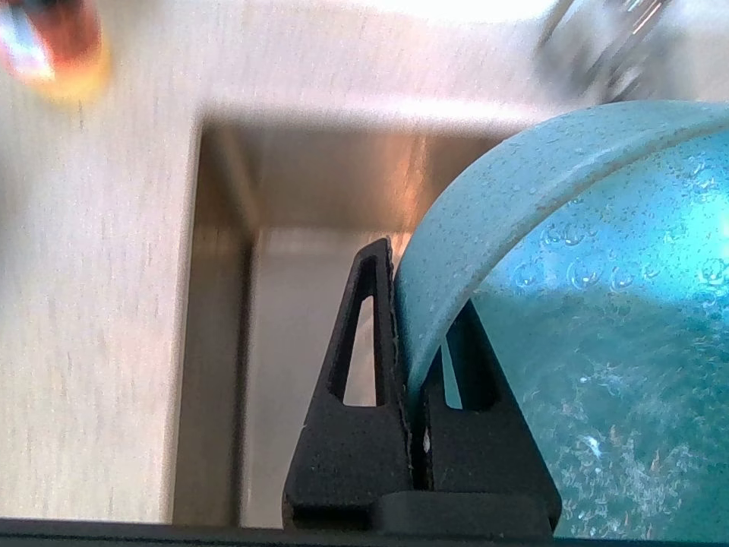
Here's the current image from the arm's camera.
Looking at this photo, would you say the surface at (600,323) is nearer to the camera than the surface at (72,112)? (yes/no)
Yes

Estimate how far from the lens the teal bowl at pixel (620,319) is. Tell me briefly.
17 cm from the camera.

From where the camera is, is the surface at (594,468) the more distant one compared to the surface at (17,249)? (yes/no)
No

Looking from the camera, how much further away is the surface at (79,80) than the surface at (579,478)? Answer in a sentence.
The gap is 15 cm.

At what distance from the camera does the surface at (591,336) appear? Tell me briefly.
Somewhere near 18 cm.

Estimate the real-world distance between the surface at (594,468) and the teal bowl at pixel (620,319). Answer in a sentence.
It comes to 5 cm.

